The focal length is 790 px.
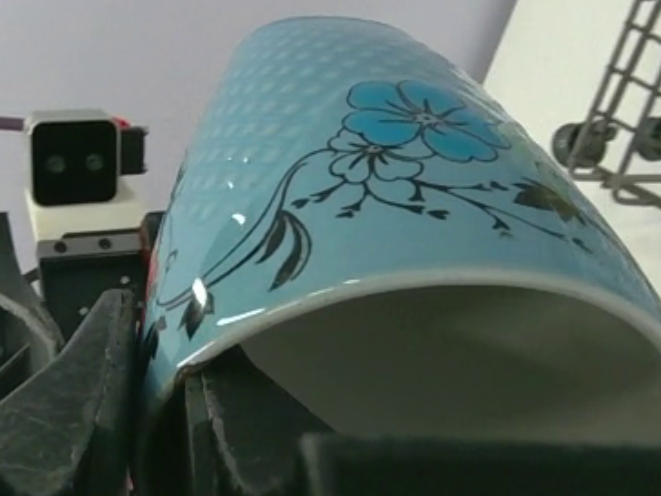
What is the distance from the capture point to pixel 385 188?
112 mm

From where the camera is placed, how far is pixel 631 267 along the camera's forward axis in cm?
12.0

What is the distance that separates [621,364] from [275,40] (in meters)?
0.09

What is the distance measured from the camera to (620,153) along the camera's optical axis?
2.032 ft

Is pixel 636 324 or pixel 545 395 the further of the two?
pixel 545 395

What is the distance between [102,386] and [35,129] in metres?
0.28

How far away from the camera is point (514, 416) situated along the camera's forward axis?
15.3cm

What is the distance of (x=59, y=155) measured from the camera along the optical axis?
34.8 centimetres

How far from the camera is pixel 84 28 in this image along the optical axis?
0.73 meters

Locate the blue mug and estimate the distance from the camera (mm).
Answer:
(389, 197), 110 mm

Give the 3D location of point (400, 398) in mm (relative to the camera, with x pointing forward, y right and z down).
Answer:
(159, 13, 29)

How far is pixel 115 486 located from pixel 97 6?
728mm

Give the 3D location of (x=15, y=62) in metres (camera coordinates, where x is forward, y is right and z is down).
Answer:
(0.713, -0.302, -0.179)

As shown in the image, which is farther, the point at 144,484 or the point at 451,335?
the point at 451,335

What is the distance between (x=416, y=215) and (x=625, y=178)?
44.3 cm

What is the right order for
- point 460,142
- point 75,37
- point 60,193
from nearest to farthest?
point 460,142 → point 60,193 → point 75,37

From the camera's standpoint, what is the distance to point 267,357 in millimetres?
153

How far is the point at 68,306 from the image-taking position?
0.33m
